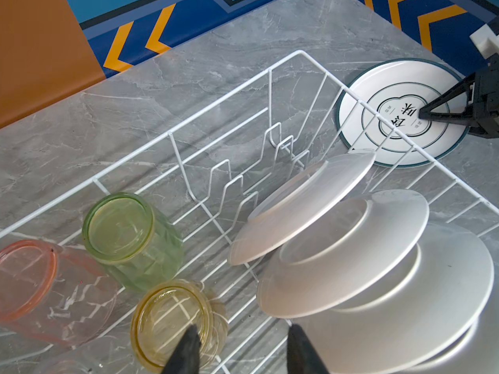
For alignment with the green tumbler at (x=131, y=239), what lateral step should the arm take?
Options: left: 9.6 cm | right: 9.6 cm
left: 9.6 cm
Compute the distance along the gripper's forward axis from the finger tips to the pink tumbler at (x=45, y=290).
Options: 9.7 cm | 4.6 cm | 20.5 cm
9.7 cm
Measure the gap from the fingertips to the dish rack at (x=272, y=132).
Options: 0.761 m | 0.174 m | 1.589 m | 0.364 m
0.364 m
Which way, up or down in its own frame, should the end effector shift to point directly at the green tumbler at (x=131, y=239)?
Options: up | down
down
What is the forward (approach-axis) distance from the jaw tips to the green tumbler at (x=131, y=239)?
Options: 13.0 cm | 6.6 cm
13.0 cm
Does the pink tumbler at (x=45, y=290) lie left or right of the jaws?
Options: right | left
left
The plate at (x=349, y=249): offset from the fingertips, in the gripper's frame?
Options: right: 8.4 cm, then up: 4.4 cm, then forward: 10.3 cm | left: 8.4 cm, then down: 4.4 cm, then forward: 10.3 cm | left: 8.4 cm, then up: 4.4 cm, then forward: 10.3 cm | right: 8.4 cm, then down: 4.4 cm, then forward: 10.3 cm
right: 8.4 cm, then down: 4.4 cm, then forward: 10.3 cm
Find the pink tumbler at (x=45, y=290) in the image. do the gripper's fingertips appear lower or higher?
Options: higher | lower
lower
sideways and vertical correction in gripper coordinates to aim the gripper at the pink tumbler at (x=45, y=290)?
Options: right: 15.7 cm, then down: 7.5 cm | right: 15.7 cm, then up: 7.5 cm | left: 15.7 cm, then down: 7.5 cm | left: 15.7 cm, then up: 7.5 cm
left: 15.7 cm, then down: 7.5 cm
